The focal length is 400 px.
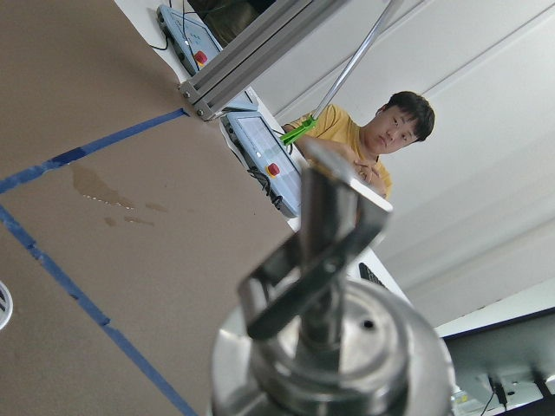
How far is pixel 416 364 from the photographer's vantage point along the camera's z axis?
0.618 feet

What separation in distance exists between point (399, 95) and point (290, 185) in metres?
0.80

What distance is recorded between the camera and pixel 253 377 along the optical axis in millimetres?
181

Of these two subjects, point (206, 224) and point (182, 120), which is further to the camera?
point (182, 120)

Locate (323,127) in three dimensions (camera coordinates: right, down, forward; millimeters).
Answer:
(170, -302, 1532)

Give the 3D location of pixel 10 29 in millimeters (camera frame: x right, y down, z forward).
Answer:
(-265, -176, 395)

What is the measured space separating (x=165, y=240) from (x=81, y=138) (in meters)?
0.13

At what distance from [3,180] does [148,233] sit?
5.27 inches

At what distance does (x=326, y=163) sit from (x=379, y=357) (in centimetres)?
9.1

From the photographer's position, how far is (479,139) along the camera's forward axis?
2416 millimetres

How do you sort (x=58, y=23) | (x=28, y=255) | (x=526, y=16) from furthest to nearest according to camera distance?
1. (x=526, y=16)
2. (x=58, y=23)
3. (x=28, y=255)

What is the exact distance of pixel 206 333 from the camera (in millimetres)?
393

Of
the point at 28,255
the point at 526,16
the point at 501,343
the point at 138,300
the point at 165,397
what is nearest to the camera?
the point at 28,255

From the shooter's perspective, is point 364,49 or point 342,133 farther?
point 342,133

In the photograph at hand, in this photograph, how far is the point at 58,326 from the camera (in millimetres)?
278

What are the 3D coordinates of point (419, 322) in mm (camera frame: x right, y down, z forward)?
(74, 61, 210)

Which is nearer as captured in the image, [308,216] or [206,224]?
[308,216]

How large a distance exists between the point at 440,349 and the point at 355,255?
8.4 cm

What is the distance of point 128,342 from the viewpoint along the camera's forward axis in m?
0.32

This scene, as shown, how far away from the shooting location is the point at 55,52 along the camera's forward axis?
17.00 inches

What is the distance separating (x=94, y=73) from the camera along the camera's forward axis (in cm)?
47.0

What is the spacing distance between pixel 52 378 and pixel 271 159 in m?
0.80

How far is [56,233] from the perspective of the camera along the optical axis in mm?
316
